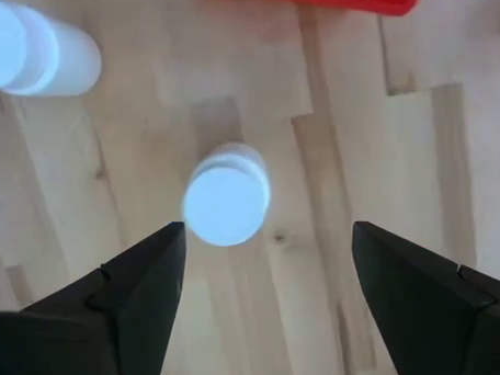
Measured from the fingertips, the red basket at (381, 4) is 109 mm away.
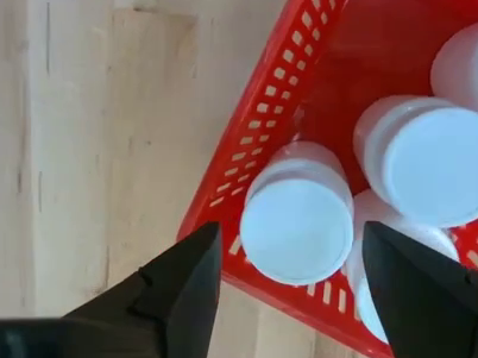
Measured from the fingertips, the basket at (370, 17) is 113 mm away.
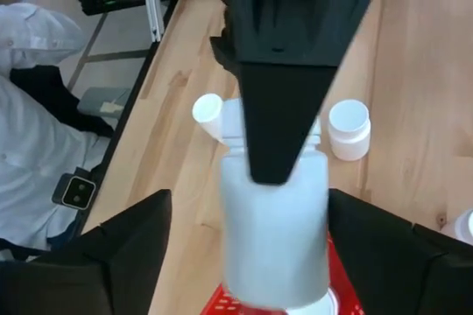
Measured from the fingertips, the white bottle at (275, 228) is 23 mm away.
